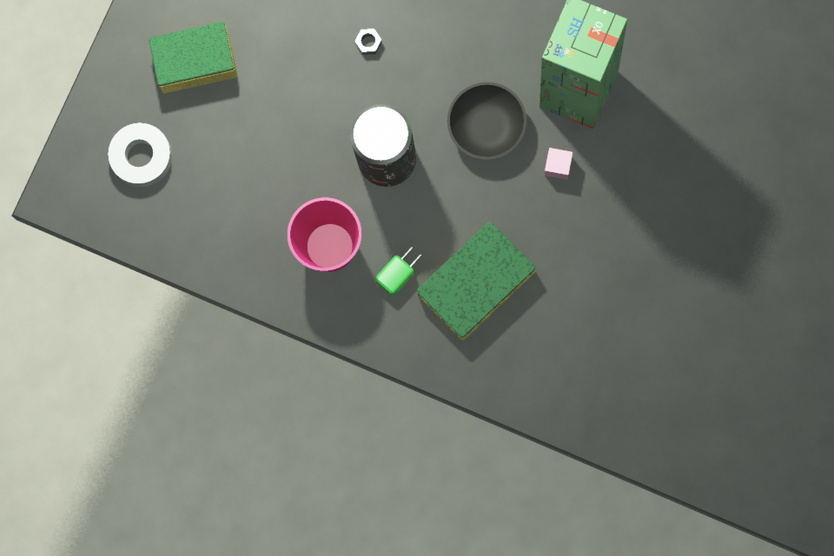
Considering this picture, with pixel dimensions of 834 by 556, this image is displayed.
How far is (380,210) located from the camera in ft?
8.296

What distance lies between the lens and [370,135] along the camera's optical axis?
2418 millimetres

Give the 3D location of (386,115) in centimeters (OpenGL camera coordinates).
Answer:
(-3.3, 17.3, -242.1)

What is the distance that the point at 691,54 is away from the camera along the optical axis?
2544 mm

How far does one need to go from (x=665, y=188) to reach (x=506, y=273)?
20.5cm

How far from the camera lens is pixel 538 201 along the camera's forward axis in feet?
8.276

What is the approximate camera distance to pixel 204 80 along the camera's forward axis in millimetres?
2543

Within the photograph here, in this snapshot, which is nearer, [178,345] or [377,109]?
[377,109]

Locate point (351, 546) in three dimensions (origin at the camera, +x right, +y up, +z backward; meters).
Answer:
(-0.094, -0.386, -3.254)

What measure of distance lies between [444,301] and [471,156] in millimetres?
172

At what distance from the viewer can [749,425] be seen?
2.471 m

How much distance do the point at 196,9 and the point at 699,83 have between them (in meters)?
0.575

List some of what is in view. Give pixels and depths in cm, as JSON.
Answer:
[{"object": "charger", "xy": [395, 274], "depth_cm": 249.5}, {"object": "block", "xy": [558, 163], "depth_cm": 250.2}]

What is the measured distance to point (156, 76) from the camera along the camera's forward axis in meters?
2.525

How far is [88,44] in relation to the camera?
3396mm

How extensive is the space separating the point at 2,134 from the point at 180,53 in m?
0.922
